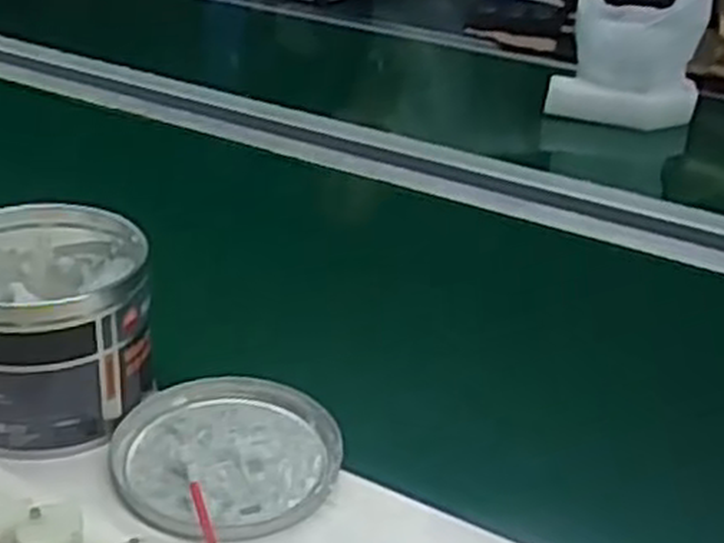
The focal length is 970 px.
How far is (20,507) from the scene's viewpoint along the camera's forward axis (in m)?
0.470

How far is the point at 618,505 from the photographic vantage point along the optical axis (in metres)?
1.302

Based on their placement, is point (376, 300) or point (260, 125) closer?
point (260, 125)

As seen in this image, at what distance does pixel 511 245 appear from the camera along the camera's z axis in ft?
4.723

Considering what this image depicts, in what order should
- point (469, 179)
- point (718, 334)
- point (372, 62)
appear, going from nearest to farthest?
point (469, 179), point (718, 334), point (372, 62)

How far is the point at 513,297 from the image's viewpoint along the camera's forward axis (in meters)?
1.443

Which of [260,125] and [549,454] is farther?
[549,454]

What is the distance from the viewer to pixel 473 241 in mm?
1489

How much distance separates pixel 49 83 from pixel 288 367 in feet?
2.644

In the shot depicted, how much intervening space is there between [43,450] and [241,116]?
57.6 cm

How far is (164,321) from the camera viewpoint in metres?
1.858

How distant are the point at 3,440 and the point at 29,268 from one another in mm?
126

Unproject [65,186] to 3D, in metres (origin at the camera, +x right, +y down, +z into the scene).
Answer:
(-0.564, -0.161, 1.830)

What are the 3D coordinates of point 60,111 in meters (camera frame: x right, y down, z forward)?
(-0.563, -0.300, 1.804)

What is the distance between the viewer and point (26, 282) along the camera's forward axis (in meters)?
0.617

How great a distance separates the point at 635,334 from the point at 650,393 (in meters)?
0.077

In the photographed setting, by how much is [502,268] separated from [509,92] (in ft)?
1.177

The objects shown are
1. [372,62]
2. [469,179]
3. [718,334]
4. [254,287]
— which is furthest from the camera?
[254,287]

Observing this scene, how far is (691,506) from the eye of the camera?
3.856ft

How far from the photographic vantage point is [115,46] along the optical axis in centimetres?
170.9

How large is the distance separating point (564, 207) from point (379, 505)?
0.462 m

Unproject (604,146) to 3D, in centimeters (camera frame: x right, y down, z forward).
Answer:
(26.7, -13.8, 109.3)

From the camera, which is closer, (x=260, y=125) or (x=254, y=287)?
(x=260, y=125)
